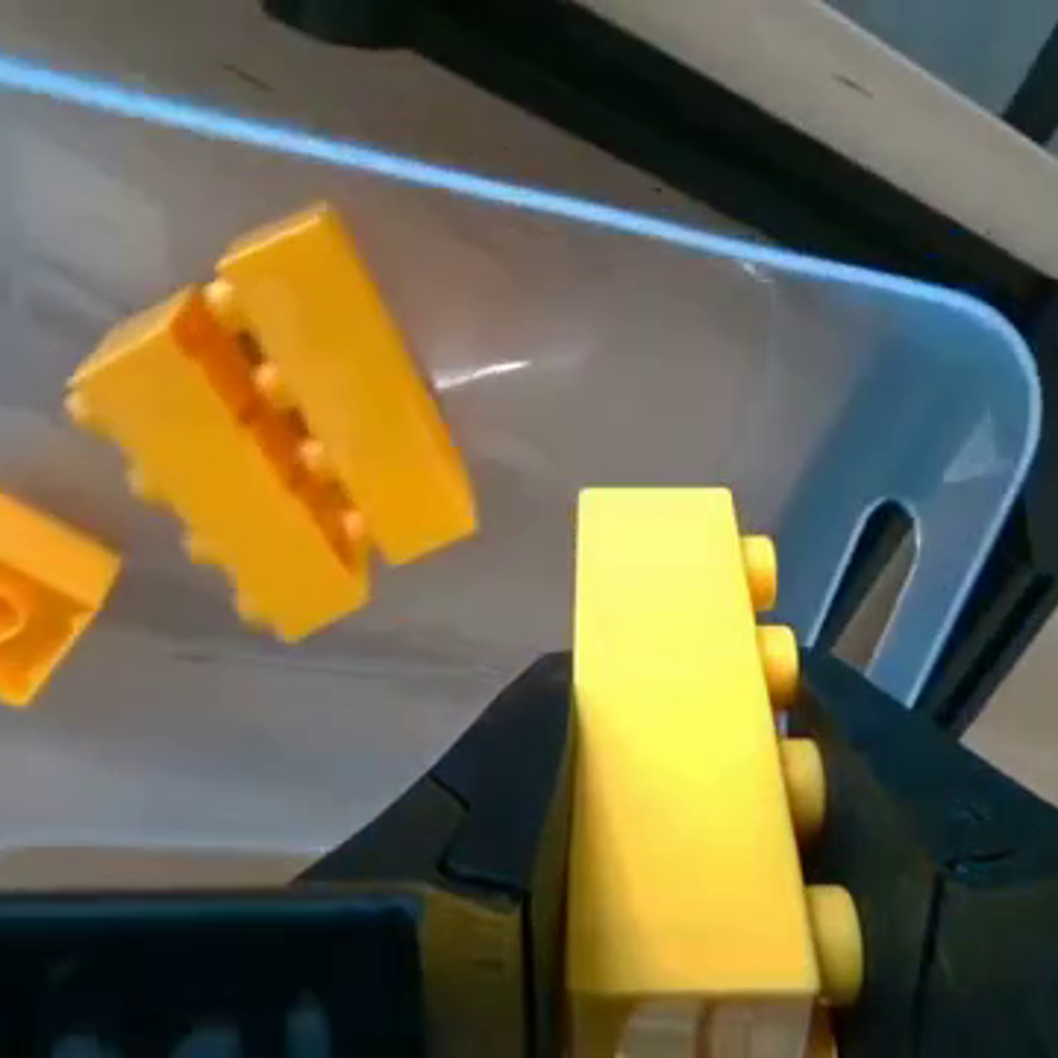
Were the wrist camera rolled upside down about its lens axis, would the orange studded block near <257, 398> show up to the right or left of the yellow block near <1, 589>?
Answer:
left
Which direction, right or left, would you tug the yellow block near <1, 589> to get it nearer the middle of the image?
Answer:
right
